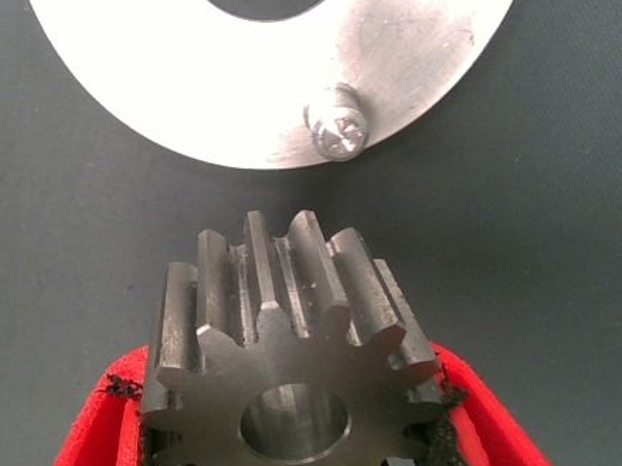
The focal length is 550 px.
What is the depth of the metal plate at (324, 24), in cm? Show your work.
True size ≈ 12.7 cm
Endpoints: (43, 24), (498, 24)
Apparent size = 498 - 43 = 455 px
Depth = focal length × true size / apparent size = 550 × 12.7 / 455 = 15.4 cm
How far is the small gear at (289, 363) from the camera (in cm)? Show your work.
True size ≈ 4.0 cm
Endpoints: (145, 420), (412, 315)
Apparent size = √((412 - 145)² + (420 - 315)²) = 287 px
Depth = focal length × true size / apparent size = 550 × 4.0 / 287 = 7.7 cm
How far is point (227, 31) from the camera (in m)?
0.153
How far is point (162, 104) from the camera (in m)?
0.162
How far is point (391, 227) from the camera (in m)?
0.183
